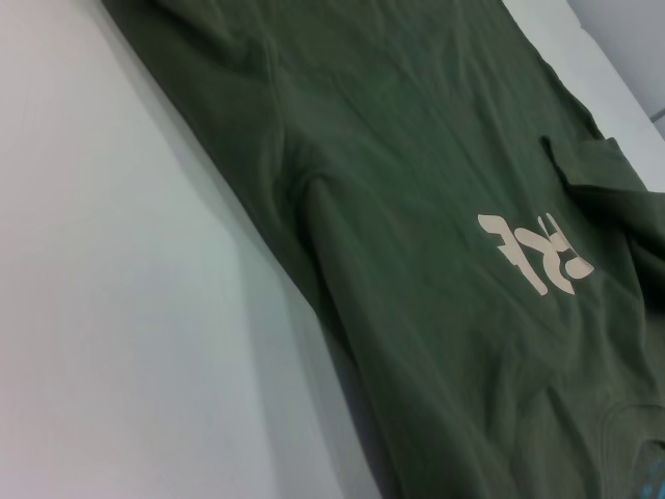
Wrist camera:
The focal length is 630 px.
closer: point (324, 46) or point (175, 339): Point (175, 339).
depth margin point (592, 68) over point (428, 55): 32 centimeters.
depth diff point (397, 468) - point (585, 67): -51 centimeters.
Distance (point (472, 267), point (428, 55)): 17 centimeters.
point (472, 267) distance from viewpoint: 31 centimeters.
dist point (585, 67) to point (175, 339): 67 centimeters.
